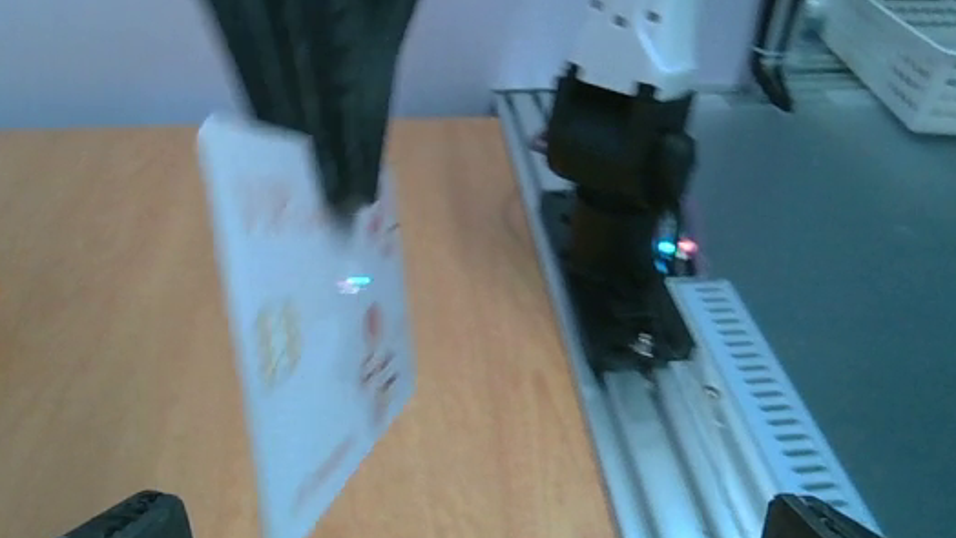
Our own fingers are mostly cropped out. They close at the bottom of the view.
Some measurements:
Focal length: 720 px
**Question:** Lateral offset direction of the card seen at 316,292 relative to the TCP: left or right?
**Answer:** left

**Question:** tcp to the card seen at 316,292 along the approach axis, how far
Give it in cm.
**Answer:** 2.7 centimeters

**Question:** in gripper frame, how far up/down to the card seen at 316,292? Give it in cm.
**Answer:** 2.3 centimeters up

